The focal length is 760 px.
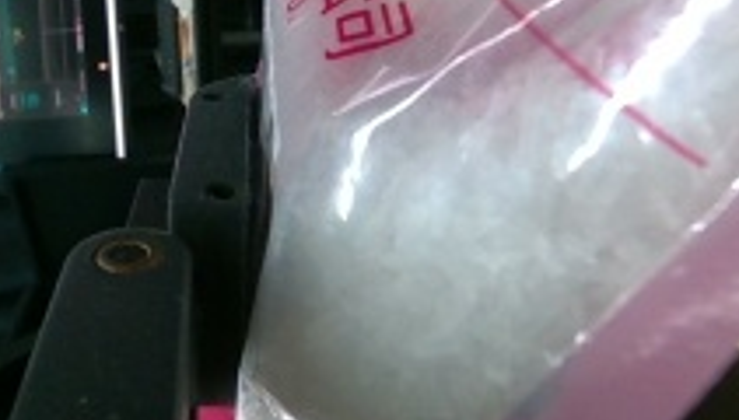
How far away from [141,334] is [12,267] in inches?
86.71

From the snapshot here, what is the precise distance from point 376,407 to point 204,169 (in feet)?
0.129

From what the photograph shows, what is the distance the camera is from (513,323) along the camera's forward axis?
0.064m

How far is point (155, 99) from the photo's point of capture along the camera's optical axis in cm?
170.4

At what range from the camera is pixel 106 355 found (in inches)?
2.46

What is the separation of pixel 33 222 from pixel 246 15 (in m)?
0.711

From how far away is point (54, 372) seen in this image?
2.35 inches

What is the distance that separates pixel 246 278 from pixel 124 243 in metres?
0.015

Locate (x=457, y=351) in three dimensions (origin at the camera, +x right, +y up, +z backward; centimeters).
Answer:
(0.7, -1.2, -6.7)

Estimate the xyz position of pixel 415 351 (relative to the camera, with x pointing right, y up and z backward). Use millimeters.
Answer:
(4, -12, -70)

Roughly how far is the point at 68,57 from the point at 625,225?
1761 millimetres

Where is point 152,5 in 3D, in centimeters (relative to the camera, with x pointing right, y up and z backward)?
(-49.4, 46.5, -165.3)

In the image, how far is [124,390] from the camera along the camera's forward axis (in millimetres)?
59

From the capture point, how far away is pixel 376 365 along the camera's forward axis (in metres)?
0.073

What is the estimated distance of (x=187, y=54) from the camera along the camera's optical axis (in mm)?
1338

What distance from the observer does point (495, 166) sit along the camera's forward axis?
0.067m

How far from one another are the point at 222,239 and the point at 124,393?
0.103 ft

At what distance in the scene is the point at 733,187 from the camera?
0.054m
